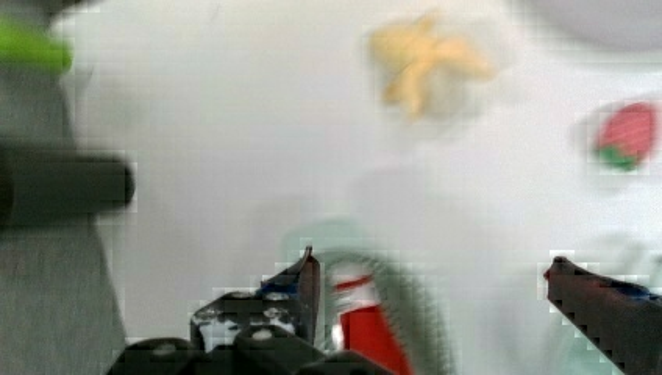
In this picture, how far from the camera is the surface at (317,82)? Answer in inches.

17.1

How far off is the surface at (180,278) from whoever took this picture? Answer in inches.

16.2

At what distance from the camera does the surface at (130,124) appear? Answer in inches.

15.7

